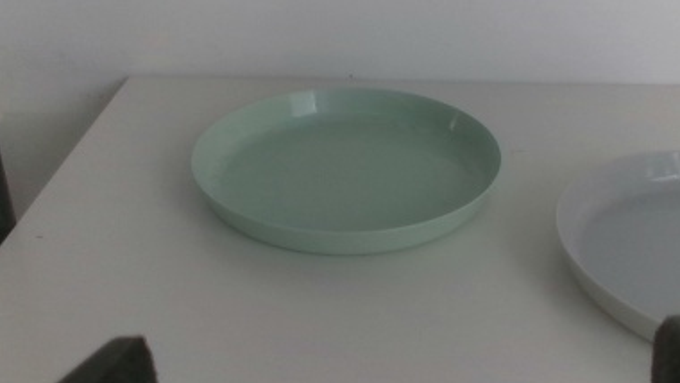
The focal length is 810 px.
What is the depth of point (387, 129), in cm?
58.1
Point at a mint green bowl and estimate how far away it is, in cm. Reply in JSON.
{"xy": [344, 170], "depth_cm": 52.7}
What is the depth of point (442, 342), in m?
0.382
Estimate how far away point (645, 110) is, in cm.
62.2
